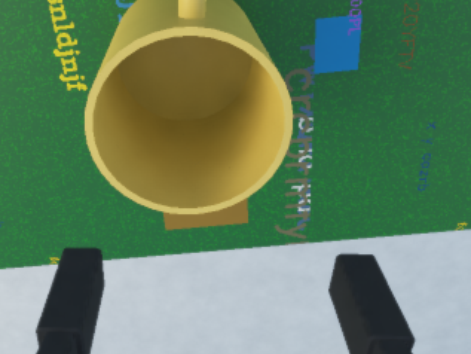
[INFO] depth at the spot at pixel column 336, row 171: 29.7 cm
[INFO] measured distance the spot at pixel column 5, row 115 to the spot at pixel column 202, row 247: 15.1 cm
[INFO] estimated 3D distance, the spot at pixel column 117, row 212 to the mug at column 187, row 94: 9.3 cm
[INFO] the spot at pixel column 191, row 304 z distance from camera: 151.4 cm
[INFO] depth at the mug at column 187, row 94: 25.5 cm
[INFO] lens-to-spot at pixel column 117, row 212 distance: 29.6 cm
[INFO] the spot at pixel column 202, row 247 camera distance: 31.9 cm
[INFO] distance camera to the spot at pixel column 39, row 35: 23.1 cm
